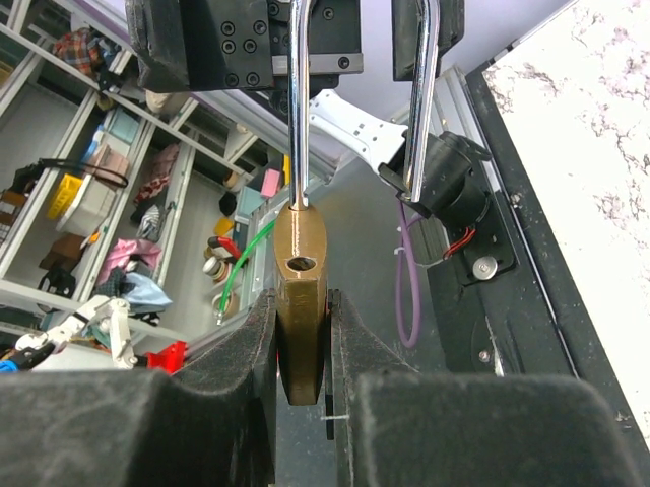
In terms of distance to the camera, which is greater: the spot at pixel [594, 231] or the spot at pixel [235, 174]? the spot at pixel [235, 174]
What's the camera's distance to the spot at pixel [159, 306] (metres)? roughly 1.89m
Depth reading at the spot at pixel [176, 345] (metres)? roughly 0.95m
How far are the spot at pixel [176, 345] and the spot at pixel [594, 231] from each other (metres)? roughly 0.88m
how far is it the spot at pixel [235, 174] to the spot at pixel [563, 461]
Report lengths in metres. roughly 3.02m
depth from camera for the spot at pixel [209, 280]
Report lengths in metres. roughly 2.61m
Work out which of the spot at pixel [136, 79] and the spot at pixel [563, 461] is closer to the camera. the spot at pixel [563, 461]
